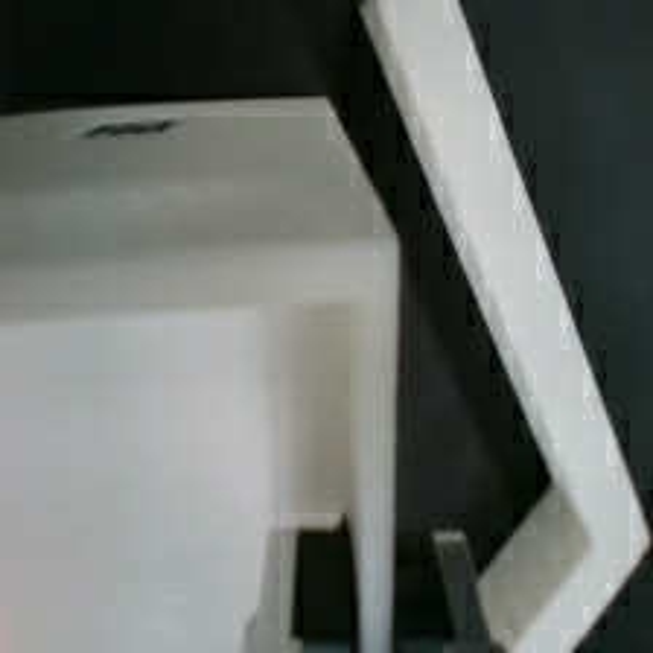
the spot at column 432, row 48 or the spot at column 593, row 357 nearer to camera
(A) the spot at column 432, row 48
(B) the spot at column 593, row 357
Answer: A
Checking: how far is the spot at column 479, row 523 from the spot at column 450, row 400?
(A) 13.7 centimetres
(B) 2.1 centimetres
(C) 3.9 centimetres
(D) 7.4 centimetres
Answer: C
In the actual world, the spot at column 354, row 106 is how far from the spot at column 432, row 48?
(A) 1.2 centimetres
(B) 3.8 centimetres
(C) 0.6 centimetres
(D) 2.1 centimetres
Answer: B
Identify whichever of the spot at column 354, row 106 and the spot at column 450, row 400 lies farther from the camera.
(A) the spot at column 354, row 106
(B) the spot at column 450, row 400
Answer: B
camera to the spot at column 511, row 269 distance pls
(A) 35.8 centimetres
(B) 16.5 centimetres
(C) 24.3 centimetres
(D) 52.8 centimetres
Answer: B
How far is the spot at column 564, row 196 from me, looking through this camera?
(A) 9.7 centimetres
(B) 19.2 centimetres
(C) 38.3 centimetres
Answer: B
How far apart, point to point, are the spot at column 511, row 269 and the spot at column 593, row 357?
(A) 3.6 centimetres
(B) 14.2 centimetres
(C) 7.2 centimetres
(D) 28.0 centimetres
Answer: C
